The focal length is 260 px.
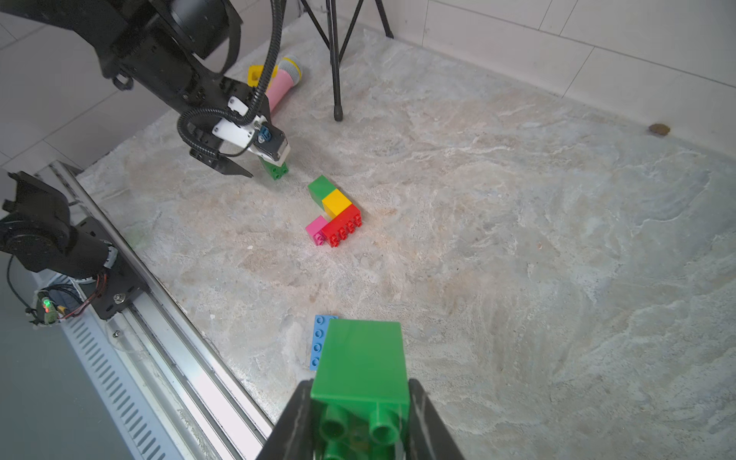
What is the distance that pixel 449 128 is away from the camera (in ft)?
1.63

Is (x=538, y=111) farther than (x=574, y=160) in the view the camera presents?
Yes

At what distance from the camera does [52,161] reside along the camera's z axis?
0.54 meters

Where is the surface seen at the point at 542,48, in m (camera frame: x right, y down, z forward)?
(0.344, -0.336, 0.480)

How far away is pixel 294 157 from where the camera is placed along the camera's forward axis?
494 millimetres

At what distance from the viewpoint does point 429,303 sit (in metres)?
0.35

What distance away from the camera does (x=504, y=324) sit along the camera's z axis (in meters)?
0.34

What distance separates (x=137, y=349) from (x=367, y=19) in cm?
79.8

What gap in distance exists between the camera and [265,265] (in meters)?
0.40

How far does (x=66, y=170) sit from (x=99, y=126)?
10.9 centimetres

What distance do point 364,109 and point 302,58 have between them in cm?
24.4

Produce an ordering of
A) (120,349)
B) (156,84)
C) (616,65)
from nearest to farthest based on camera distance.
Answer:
(156,84), (120,349), (616,65)

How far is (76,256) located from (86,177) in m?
0.26

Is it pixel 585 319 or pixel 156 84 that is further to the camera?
pixel 585 319

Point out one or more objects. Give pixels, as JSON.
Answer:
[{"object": "green brick", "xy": [362, 354]}]

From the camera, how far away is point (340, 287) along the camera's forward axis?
37.4 centimetres

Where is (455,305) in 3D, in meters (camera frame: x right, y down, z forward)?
(0.132, 0.081, 0.350)

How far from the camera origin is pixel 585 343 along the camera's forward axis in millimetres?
320
